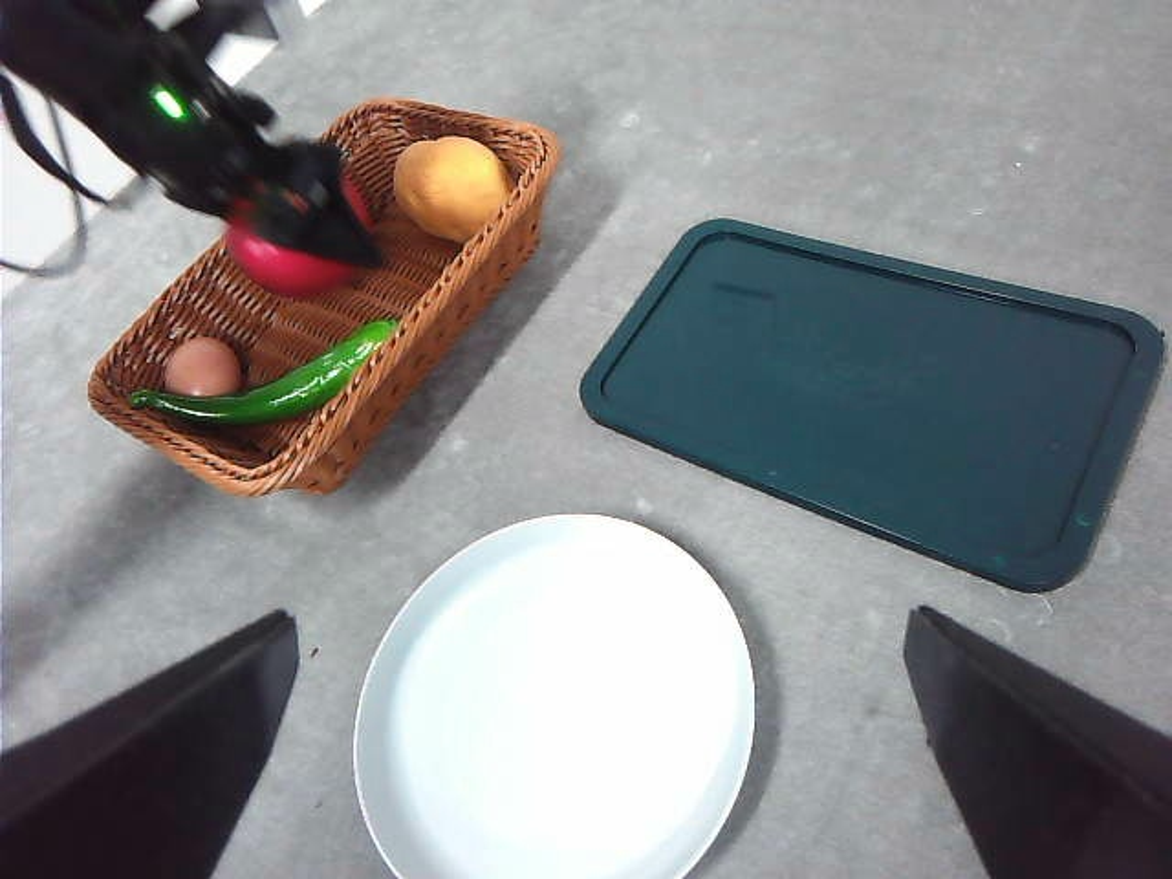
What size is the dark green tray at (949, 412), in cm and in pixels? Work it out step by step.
Physical span ≈ 26.6 cm
Opposite edges: (651, 286), (1120, 469)
Span in the image = √((1120 - 651)² + (469 - 286)²) = 503 px
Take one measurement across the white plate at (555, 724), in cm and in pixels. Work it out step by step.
Physical span ≈ 18.1 cm
Opposite edges: (361, 697), (751, 697)
Span in the image = 751 - 361 = 390 px
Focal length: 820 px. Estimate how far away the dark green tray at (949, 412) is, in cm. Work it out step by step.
Distance from the camera = focal length · physical span / span in the image = 820 · 26.6 / 503 = 43.4 cm
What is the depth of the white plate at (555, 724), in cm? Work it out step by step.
Distance from the camera = focal length · physical span / span in the image = 820 · 18.1 / 390 = 38.1 cm
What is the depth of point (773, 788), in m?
0.345
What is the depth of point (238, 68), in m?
0.802
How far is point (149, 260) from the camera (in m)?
0.669
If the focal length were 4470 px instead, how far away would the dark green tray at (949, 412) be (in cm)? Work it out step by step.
Distance from the camera = focal length · physical span / span in the image = 4470 · 26.6 / 503 = 236.4 cm
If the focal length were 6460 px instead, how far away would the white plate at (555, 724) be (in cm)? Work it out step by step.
Distance from the camera = focal length · physical span / span in the image = 6460 · 18.1 / 390 = 299.8 cm
